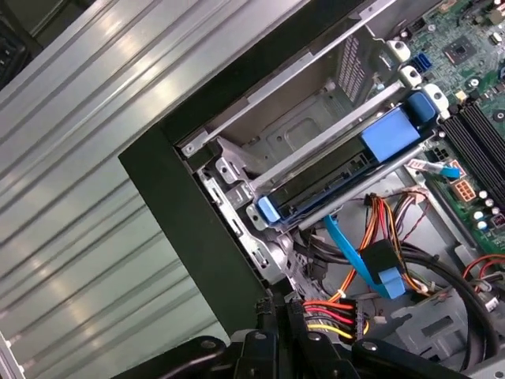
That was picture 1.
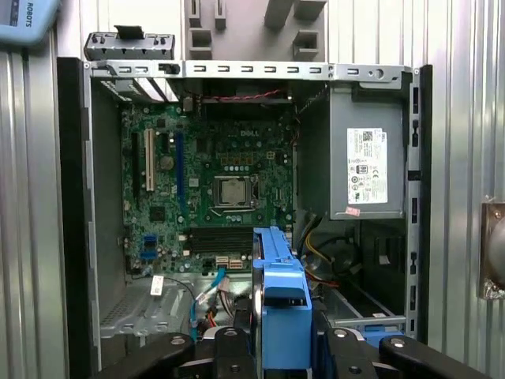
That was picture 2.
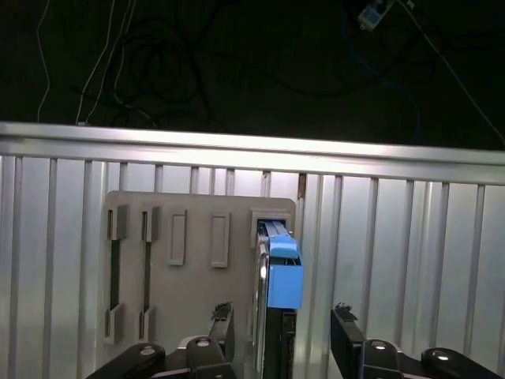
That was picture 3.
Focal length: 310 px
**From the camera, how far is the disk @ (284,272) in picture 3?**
7.4 in from the camera.

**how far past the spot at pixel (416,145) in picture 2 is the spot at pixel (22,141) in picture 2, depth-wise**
5.0 in farther.

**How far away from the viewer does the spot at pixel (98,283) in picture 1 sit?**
That's 16.1 in.

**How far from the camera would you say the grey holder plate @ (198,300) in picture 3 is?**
It's roughly 13.4 in from the lens.

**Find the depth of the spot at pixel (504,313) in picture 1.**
Depth: 9.9 in.

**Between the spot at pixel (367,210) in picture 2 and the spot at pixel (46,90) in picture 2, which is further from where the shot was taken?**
The spot at pixel (46,90) in picture 2 is more distant.

